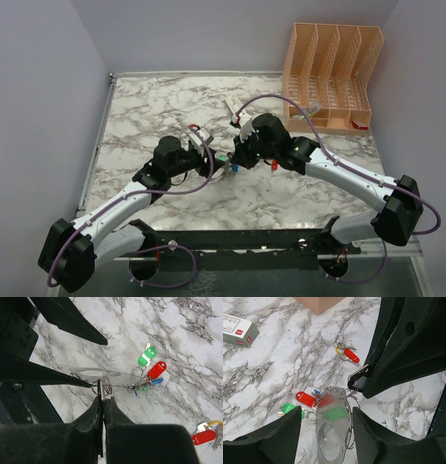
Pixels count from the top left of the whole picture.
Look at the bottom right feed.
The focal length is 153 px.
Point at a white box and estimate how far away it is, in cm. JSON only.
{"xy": [231, 326], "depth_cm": 33.3}
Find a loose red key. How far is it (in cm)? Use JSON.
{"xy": [351, 356], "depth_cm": 38.6}
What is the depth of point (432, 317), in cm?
8.6
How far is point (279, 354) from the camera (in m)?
0.361
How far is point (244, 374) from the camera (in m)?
0.327
